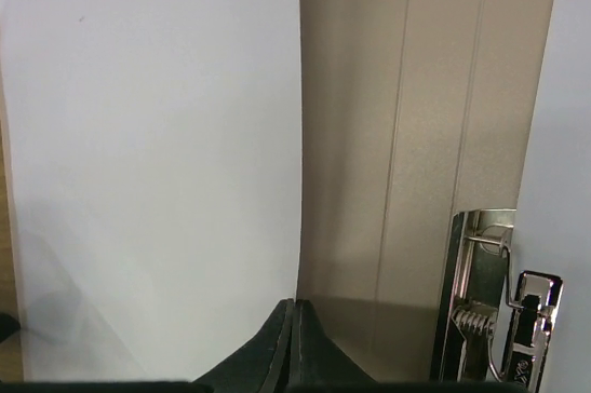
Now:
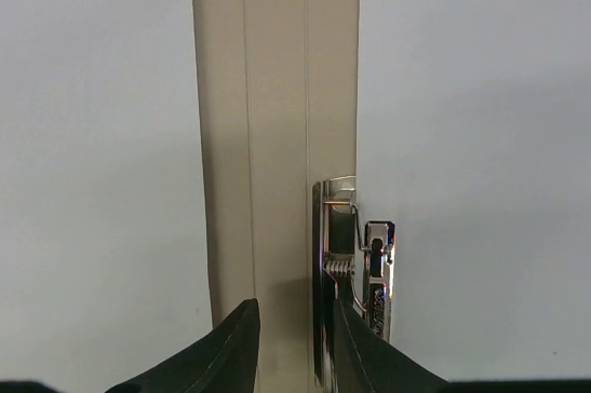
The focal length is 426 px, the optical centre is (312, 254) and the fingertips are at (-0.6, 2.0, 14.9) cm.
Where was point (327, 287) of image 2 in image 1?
[452, 343]
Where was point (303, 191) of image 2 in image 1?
[445, 219]
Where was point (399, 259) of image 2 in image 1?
[561, 328]
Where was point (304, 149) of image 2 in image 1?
[454, 172]
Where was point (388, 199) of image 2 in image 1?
[563, 246]
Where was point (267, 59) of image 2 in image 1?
[425, 62]
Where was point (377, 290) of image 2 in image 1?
[522, 363]
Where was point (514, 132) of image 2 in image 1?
out of view
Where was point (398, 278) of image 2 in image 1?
[554, 352]
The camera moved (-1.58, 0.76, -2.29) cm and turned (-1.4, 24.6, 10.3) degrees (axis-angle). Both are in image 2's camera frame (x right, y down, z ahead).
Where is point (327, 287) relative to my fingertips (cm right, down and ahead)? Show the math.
Match in image 1: (452, 343)
Lens distortion: small
Corrected for the turn = (452, 343) rotated by (1.4, -24.6, -10.3) degrees = (277, 319)
Shift in x = 277 - 327 = -50 px
Pixels from centre = 277 - 312 = -35 px
Depth = (focal length × move right - pixels from centre × move ahead) / shift = (426 × (-1.58) - (-35) × (-2.29)) / (-50) = (-673.08 - 80.15) / (-50) = -753.23 / (-50) = 15.1 cm
Right of the camera = (x - centre x) × depth / focal length = (327 - 312) × 15.1 / 426 = 0.5 cm
Down from the camera = (y - centre y) × depth / focal length = (287 - 254) × 15.1 / 426 = 1.2 cm
Offset = (right, down, depth) - fingertips = (0.5, 1.2, 15.1) - (-0.6, 2.0, 14.9) = (1.1, -0.8, 0.2) cm
Would closing now pinch that exact spot? maybe
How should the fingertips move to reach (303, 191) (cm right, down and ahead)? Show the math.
Match in image 1: (445, 219)
Lens distortion: small
Corrected for the turn = (445, 219) rotated by (1.4, -24.6, -10.3) degrees = (250, 204)
Shift in x = 250 - 303 = -53 px
Pixels from centre = 250 - 312 = -62 px
Depth = (focal length × move right - pixels from centre × move ahead) / shift = (426 × (-1.58) - (-62) × (-2.29)) / (-53) = (-673.08 - 141.98) / (-53) = -815.06 / (-53) = 15.4 cm
Right of the camera = (x - centre x) × depth / focal length = (303 - 312) × 15.4 / 426 = -0.3 cm
Down from the camera = (y - centre y) × depth / focal length = (191 - 254) × 15.4 / 426 = -2.3 cm
Offset = (right, down, depth) - fingertips = (-0.3, -2.3, 15.4) - (-0.6, 2.0, 14.9) = (0.3, -4.3, 0.5) cm
Would closing now pinch that exact spot? no
